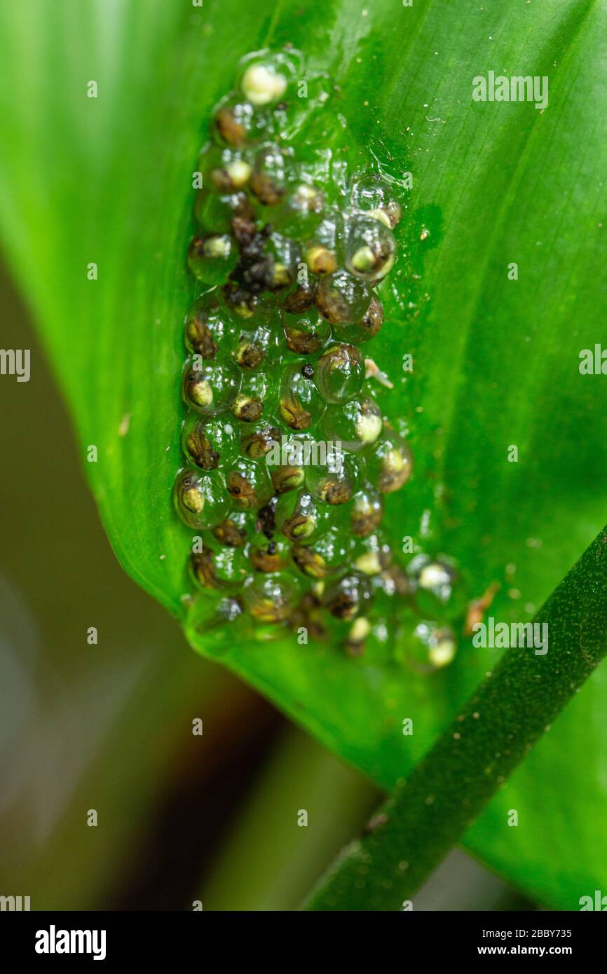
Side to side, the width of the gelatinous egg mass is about 0.6 inches.
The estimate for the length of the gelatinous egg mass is 1.8 inches.
